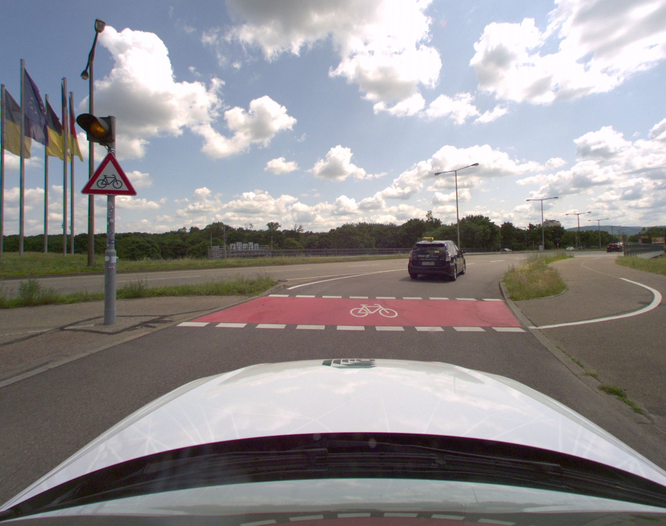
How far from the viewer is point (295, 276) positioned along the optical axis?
44.6ft

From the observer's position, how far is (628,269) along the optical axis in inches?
526

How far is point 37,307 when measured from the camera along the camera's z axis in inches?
265

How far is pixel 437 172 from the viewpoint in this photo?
1545 inches

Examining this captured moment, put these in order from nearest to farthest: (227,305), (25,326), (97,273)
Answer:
1. (25,326)
2. (227,305)
3. (97,273)

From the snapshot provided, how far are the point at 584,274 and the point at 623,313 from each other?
7.84m

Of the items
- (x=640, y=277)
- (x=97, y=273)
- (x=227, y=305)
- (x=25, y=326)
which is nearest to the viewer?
(x=25, y=326)

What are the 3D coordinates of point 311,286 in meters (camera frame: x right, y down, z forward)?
(-0.65, 0.71, 10.55)

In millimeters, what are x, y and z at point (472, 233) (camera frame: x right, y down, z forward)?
(33532, -6889, 75518)

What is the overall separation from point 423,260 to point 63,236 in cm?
3905

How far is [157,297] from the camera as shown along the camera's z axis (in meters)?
8.04

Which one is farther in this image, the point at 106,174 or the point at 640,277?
the point at 640,277

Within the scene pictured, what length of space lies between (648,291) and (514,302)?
12.0 feet

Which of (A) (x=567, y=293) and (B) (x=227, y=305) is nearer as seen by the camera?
(B) (x=227, y=305)

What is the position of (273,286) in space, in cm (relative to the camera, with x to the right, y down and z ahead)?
(-172, 67, 963)

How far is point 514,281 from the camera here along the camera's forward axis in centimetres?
1031

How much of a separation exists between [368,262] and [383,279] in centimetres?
1113

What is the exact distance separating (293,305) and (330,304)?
868 mm

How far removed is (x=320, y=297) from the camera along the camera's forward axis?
28.8 feet

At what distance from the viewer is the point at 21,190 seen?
31393 mm

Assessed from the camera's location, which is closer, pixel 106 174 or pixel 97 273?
pixel 106 174

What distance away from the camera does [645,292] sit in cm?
809

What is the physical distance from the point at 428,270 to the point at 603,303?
5270mm
